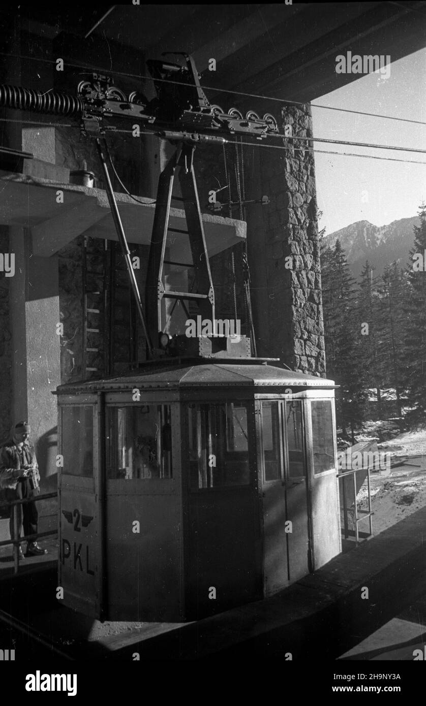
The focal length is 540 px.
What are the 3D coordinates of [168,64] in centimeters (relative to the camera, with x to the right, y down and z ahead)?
(-60, -393, 736)

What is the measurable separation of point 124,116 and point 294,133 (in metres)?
7.98

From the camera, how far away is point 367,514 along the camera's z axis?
12680 mm

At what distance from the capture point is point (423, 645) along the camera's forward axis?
5250 millimetres

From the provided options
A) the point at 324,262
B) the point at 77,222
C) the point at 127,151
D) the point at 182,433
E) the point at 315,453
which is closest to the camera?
the point at 182,433

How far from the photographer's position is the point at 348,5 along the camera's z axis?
10.8 meters

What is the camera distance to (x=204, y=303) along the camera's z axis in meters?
7.01

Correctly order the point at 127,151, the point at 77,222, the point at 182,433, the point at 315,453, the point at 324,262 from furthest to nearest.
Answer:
the point at 324,262, the point at 127,151, the point at 77,222, the point at 315,453, the point at 182,433

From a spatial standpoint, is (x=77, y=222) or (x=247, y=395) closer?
(x=247, y=395)

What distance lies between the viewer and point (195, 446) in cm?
568

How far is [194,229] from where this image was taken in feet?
23.7

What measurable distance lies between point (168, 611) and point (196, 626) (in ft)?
3.03

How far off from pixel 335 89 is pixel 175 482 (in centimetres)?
1141

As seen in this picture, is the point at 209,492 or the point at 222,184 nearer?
the point at 209,492

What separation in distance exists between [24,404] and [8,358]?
101 cm

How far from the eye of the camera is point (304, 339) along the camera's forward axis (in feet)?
44.7

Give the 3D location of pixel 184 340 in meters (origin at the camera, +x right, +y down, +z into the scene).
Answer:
(-0.35, -0.16, 6.58)

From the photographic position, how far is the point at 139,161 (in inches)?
516

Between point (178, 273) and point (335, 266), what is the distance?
1065 inches

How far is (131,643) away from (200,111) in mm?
6366

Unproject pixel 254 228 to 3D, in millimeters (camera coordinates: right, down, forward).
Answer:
(1089, -3281, 14234)

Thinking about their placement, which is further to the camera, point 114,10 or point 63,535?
point 114,10

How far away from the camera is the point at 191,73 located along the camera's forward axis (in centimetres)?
729
